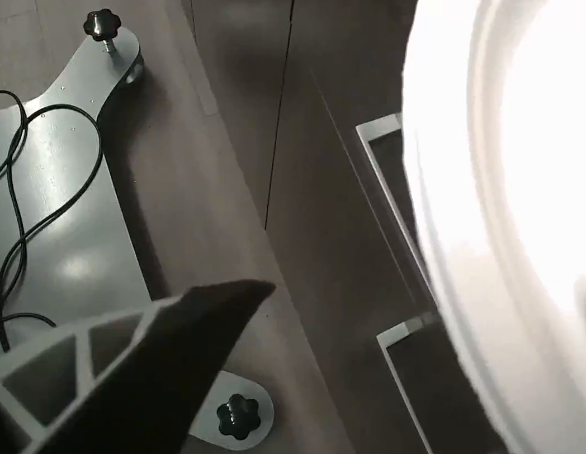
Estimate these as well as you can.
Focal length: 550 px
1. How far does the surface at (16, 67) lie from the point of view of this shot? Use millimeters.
approx. 1050 mm
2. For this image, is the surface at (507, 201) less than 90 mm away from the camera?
no
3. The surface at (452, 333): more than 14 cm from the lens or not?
no
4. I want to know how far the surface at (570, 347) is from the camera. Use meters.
approx. 0.116 m
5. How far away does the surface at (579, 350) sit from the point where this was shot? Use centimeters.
approx. 11.7 cm
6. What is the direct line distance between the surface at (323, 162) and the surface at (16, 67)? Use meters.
approx. 0.875 m
